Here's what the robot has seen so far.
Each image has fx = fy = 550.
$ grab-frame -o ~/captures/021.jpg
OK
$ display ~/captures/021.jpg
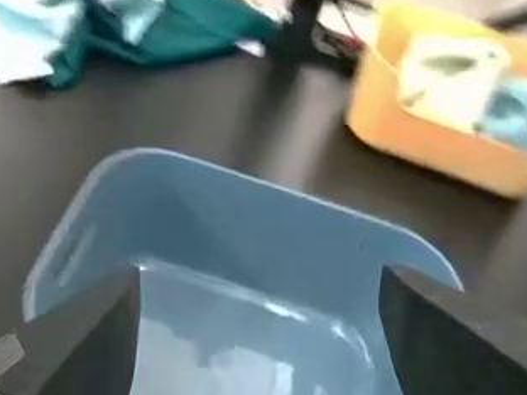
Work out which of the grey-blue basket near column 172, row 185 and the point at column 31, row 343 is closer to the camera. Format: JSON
{"value": "point at column 31, row 343"}
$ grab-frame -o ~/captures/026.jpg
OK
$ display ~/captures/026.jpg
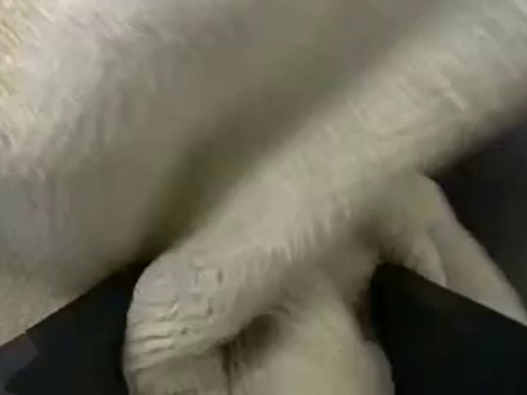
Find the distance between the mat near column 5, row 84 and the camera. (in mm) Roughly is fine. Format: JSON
{"value_mm": 87}
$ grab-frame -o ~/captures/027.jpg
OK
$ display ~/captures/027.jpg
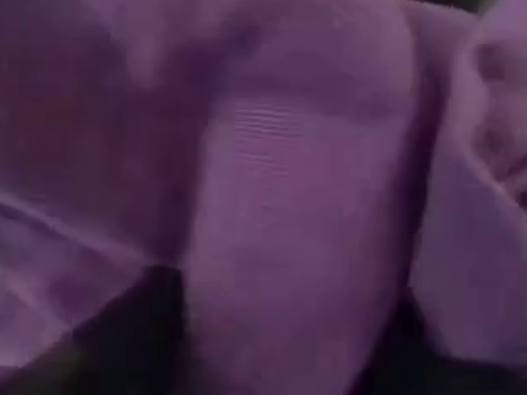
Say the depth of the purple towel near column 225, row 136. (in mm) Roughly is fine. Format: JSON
{"value_mm": 83}
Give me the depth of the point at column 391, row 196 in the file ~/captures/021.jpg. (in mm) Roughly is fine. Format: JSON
{"value_mm": 642}
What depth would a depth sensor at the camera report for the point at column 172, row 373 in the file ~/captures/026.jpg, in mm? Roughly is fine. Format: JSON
{"value_mm": 91}
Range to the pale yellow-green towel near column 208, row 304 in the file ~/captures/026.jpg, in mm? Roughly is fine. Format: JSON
{"value_mm": 88}
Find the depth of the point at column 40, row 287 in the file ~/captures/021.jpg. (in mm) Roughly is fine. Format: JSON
{"value_mm": 316}
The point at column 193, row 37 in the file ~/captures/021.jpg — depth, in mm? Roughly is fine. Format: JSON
{"value_mm": 733}
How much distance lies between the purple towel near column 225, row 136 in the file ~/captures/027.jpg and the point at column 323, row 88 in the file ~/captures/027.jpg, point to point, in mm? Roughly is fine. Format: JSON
{"value_mm": 16}
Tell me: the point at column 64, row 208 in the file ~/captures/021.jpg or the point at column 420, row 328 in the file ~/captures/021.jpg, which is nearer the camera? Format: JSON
{"value": "point at column 420, row 328 in the file ~/captures/021.jpg"}
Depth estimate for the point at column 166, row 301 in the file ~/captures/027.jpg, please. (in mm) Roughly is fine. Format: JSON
{"value_mm": 88}
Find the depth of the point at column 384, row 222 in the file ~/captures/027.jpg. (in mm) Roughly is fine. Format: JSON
{"value_mm": 80}
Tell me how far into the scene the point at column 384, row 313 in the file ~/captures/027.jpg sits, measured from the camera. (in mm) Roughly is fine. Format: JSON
{"value_mm": 84}
